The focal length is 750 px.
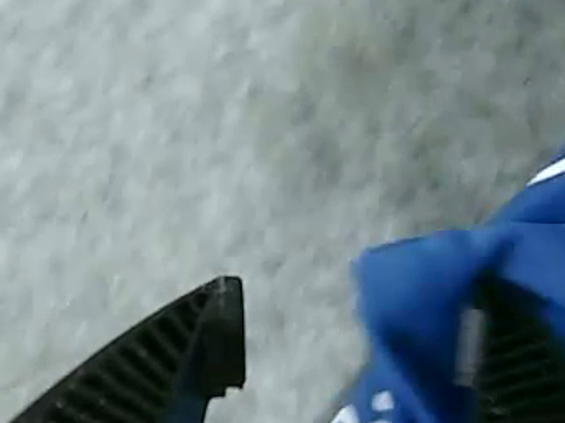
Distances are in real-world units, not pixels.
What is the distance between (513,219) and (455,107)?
0.026 meters

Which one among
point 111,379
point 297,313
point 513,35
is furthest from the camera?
point 297,313

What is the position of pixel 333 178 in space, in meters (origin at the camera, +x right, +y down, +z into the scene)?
(0.010, -0.006, 0.144)

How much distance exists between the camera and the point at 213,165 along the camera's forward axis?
0.149 metres

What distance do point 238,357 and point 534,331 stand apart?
0.044 m

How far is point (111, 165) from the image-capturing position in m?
0.155

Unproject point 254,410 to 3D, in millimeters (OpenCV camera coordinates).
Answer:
(-6, 41, 159)

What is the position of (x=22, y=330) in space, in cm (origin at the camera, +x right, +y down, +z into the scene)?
(-5.8, 2.7, 16.9)

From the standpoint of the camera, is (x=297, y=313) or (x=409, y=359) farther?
(x=297, y=313)

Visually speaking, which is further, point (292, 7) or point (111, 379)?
point (292, 7)

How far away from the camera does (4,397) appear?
6.86 inches

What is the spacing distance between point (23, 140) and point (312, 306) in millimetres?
71

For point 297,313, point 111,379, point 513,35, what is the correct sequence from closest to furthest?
point 111,379 < point 513,35 < point 297,313

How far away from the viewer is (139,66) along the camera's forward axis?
0.149 meters

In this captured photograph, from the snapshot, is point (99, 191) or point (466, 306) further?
point (99, 191)

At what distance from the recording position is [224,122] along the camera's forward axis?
5.78 inches

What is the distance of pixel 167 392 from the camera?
0.331ft

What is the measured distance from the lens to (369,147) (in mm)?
141

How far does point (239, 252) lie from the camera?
15.2 centimetres

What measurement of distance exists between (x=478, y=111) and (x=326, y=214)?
0.113ft

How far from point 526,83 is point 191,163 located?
0.065 meters

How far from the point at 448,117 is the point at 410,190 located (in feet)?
0.050

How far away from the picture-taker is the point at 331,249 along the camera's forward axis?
0.147 m
